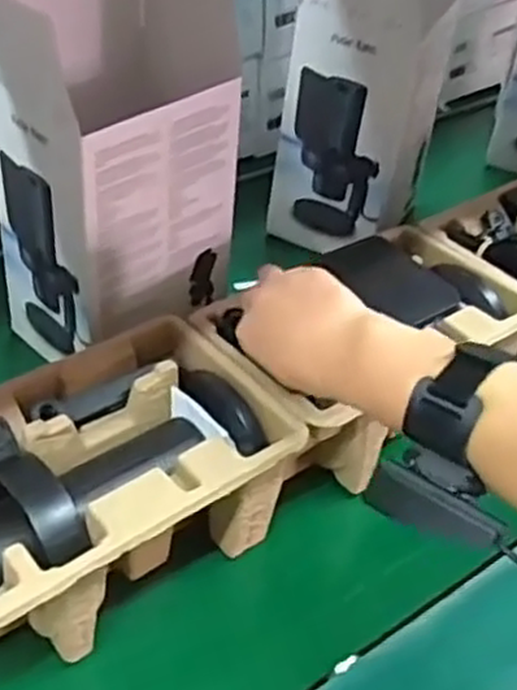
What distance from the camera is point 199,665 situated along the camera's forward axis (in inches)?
21.70

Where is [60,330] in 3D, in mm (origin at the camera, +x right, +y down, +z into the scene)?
(-157, -11, 655)

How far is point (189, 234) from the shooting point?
0.65 m

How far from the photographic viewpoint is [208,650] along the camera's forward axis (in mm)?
554

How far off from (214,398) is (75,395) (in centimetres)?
9.0

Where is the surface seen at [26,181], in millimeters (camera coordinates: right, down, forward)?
(-165, -116, 586)

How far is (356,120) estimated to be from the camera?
75.4 cm

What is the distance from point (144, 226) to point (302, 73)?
0.828 feet

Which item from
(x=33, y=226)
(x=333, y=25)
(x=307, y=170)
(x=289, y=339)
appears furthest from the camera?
(x=307, y=170)

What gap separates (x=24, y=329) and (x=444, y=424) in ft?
1.34

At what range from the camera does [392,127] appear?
2.449 ft

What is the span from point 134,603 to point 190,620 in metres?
0.04

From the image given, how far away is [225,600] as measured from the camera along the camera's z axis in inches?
22.07

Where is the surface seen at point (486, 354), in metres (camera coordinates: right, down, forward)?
(0.110, 0.004, 0.406)

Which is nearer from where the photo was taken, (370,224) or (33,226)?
(33,226)

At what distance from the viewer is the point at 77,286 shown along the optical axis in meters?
0.60

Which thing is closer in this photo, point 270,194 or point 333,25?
point 333,25

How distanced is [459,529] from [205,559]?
7.76 inches

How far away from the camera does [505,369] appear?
1.321ft

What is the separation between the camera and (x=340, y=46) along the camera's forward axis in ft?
2.36

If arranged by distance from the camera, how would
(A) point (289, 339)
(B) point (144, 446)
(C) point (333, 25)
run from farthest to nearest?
(C) point (333, 25)
(B) point (144, 446)
(A) point (289, 339)

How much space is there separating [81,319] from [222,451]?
0.19 m

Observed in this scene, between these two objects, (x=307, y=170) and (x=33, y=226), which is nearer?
(x=33, y=226)
